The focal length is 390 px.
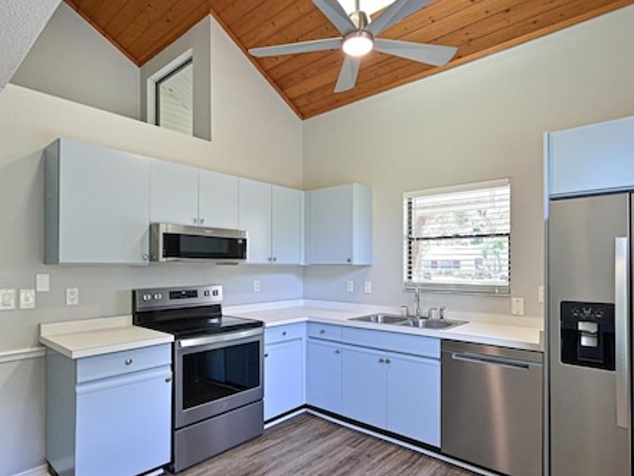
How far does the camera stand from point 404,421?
2.88m

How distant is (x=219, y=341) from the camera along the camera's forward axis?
110 inches

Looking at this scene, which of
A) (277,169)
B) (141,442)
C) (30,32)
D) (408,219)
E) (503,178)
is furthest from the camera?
(277,169)

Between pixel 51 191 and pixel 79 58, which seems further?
pixel 79 58

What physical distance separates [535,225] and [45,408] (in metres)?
3.69

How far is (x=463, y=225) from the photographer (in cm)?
337

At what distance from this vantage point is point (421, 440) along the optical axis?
2.79 metres

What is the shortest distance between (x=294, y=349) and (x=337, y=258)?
3.19 ft

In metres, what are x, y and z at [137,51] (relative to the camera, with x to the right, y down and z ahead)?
(-1.96, -2.01, 4.43)

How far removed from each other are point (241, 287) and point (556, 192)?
276 cm

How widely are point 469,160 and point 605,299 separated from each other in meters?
1.68

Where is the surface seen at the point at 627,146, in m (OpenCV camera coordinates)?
(1.57, -0.46, 2.02)

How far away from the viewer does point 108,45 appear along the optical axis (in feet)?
14.3

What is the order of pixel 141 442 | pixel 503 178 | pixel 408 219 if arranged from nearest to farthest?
pixel 141 442
pixel 503 178
pixel 408 219

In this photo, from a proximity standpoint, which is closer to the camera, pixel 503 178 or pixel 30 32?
pixel 30 32

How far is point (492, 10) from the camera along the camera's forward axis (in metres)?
2.95

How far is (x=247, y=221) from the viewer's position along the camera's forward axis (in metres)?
3.56

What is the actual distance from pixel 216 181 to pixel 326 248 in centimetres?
126

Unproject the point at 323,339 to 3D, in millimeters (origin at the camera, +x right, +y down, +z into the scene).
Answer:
(57, 915, 3426)

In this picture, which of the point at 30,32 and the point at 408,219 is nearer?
the point at 30,32

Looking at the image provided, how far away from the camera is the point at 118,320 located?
2.91m

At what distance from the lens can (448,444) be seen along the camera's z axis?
2.65 meters

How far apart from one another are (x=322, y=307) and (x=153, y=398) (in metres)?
2.11
